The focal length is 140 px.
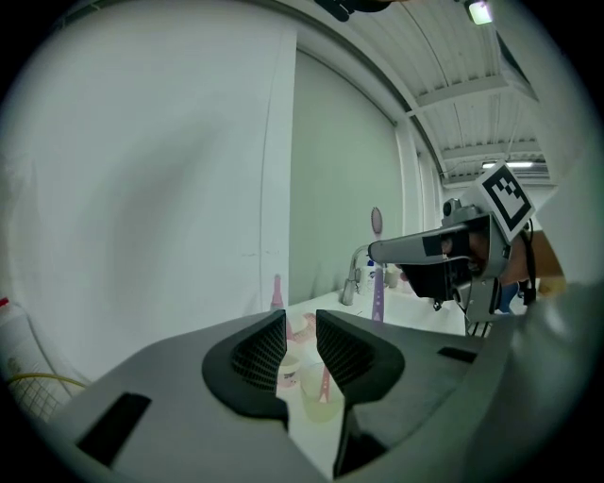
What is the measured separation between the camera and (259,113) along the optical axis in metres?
0.365

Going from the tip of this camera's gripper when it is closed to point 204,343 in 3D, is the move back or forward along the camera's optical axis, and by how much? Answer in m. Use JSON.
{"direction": "back", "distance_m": 0.061}

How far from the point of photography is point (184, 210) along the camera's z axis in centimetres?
29.0

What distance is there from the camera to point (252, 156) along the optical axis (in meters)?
0.370

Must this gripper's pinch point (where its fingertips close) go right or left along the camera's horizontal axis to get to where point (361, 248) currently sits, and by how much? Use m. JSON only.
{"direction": "right", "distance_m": 0.224}

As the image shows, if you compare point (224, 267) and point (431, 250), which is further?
point (224, 267)

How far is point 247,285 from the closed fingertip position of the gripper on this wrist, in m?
0.326

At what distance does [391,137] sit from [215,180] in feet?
6.173

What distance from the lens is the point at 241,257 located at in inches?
14.64

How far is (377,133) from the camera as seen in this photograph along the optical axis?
1.074 m

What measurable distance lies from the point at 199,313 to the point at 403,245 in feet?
1.514

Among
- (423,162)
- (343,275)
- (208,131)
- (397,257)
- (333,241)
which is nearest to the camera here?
(397,257)

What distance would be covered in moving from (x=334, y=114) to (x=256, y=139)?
0.745 metres

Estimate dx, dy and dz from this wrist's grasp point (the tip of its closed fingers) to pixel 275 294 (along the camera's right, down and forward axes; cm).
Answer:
(-6.6, 6.1, 18.6)

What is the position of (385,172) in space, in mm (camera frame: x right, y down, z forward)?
(772, -649, 1133)

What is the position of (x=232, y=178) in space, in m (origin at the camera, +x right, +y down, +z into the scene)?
(-0.189, -0.173, 0.347)

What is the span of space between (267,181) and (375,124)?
140.5 centimetres

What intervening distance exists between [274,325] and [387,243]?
0.127 metres

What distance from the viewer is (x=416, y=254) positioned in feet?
0.361

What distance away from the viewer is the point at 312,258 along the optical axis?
701mm

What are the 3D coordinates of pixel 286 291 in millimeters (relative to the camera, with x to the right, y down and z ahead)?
(-52, 162, 454)

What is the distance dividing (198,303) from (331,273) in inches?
25.45

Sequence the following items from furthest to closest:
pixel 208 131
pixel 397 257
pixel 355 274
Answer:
pixel 355 274, pixel 208 131, pixel 397 257

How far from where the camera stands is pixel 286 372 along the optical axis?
196 mm

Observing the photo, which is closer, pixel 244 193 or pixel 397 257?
pixel 397 257

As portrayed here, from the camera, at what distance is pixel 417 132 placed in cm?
144.7
